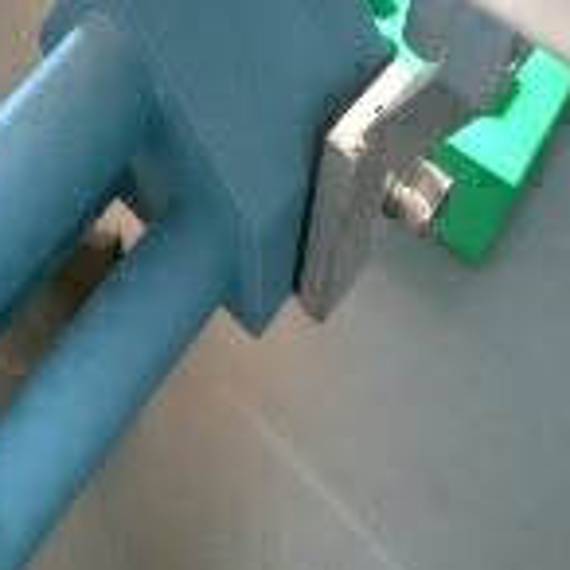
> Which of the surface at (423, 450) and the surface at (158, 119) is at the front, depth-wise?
surface at (158, 119)
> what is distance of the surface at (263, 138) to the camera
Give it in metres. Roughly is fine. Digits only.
0.12
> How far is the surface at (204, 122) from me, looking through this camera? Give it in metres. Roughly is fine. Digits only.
0.11
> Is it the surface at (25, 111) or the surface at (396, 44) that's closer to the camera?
surface at (25, 111)
